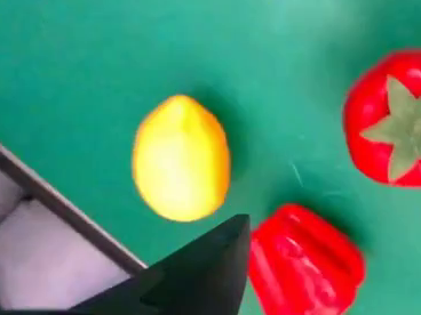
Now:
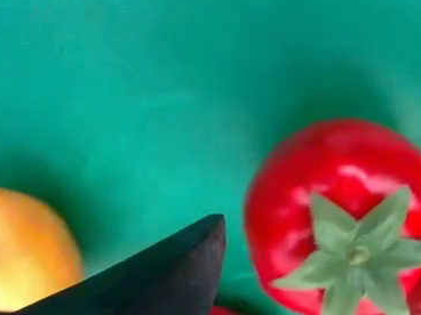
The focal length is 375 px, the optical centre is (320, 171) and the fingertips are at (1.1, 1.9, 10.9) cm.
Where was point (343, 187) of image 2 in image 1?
[410, 81]
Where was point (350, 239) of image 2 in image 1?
[412, 112]
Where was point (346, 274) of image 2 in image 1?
[409, 137]
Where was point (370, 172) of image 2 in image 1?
out of view
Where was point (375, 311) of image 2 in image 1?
out of view
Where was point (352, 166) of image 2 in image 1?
[417, 69]
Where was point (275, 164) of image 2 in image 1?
[367, 77]
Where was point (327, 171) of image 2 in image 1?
[399, 71]
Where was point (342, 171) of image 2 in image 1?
[409, 72]
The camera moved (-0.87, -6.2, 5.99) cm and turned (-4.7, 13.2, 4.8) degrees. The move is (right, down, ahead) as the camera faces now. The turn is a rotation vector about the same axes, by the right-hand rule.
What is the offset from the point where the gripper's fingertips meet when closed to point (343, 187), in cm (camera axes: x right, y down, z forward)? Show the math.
Match in image 1: (410, 81)
Lens distortion: small
With the camera's turn undone = (410, 81) rotated by (4.7, -13.2, -4.8) degrees = (314, 47)
Parallax in y = 47 - 187 = -140 px
Pixels from centre = 47 - 171 = -124 px
Depth = (focal length × move down - pixels from centre × move ahead) / parallax = (375 × (-6.2) - (-124) × 5.99) / (-140) = (-2325 - (-742.76)) / (-140) = -1582.24 / (-140) = 11.3 cm
Right of the camera = (x - centre x) × depth / focal length = (343 - 320) × 11.3 / 375 = 0.7 cm
Down from the camera = (y - centre y) × depth / focal length = (187 - 171) × 11.3 / 375 = 0.5 cm
Offset = (right, down, depth) - fingertips = (0.7, 0.5, 11.3) - (1.1, 1.9, 10.9) = (-0.4, -1.4, 0.4) cm
If I closed now, would that point be between the fingertips? maybe
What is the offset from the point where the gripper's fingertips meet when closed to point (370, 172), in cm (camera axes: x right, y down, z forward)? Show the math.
Match in image 1: out of view, so can't triangulate
Depth by eye ≈ 12.0 cm
Right of the camera = (x - centre x) × depth / focal length = (370 - 320) × 12.0 / 375 = 1.6 cm
Down from the camera = (y - centre y) × depth / focal length = (172 - 171) × 12.0 / 375 = 0.0 cm
Offset = (right, down, depth) - fingertips = (1.6, 0.0, 12.0) - (1.1, 1.9, 10.9) = (0.5, -1.9, 1.1) cm
If I closed now, would that point be between the fingertips? no
